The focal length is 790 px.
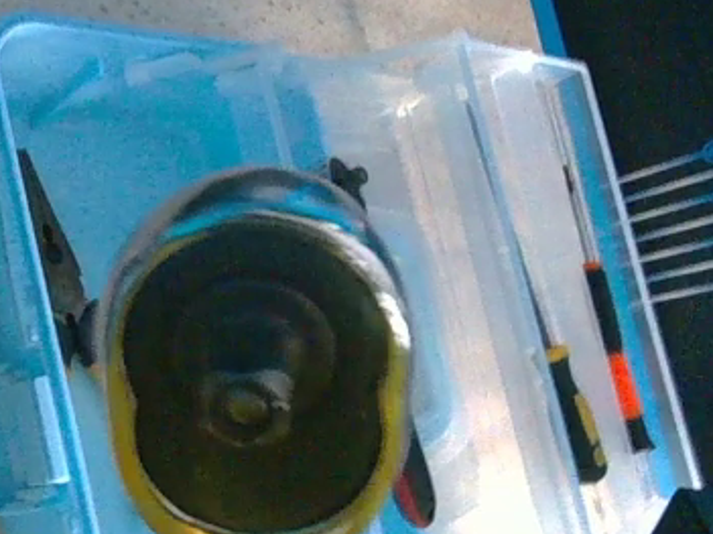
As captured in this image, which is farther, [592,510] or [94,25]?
[592,510]

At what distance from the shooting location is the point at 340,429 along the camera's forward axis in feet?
0.233

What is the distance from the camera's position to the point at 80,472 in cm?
22.1

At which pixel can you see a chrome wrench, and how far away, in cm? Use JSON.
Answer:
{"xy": [254, 370], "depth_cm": 6.9}

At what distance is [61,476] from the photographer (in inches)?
8.60

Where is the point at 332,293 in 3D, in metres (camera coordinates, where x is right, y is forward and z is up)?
(-0.002, 0.069, -0.002)

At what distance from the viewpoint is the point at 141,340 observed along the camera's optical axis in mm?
68

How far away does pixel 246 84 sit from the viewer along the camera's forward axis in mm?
305

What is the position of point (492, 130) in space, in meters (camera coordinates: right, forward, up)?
(0.061, 0.375, 0.062)

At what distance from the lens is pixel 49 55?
10.60 inches

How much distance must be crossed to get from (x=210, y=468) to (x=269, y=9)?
1.381 ft

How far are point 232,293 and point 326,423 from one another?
0.047 feet

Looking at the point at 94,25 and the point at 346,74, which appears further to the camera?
the point at 346,74

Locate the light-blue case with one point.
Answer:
[13,76]

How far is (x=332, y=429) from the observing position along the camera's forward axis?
0.071m

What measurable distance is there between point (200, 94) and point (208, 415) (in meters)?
0.270

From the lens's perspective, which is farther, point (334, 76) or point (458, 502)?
point (458, 502)

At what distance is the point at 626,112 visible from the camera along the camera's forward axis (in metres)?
0.745
